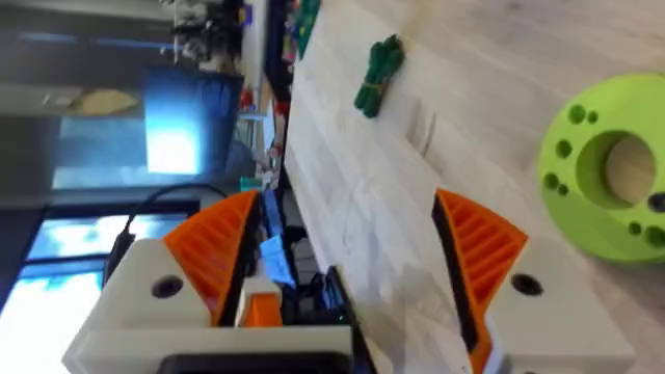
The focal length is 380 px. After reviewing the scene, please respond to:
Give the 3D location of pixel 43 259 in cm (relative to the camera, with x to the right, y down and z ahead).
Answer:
(-221.9, 58.7, 286.5)

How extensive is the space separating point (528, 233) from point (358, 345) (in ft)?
1.12

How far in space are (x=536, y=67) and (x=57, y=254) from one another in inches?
139.80

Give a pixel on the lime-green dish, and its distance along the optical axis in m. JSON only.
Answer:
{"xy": [613, 192], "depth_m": 0.200}

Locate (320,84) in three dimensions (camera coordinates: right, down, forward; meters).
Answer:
(-0.030, -0.180, 0.704)

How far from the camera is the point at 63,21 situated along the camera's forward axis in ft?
8.93

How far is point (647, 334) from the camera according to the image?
18.7cm

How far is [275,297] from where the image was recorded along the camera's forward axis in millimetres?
329

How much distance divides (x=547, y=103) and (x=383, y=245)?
27.0 centimetres

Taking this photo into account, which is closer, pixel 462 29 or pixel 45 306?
pixel 462 29

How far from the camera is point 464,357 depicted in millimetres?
321

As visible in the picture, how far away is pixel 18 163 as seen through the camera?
271.4 centimetres

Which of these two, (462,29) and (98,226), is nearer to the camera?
(462,29)

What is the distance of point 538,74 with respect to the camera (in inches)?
9.60

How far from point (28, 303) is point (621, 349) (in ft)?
11.41

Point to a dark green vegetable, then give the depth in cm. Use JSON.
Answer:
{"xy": [378, 72], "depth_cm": 42.0}

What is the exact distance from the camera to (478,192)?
301mm

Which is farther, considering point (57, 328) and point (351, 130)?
point (57, 328)

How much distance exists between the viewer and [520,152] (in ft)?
0.85
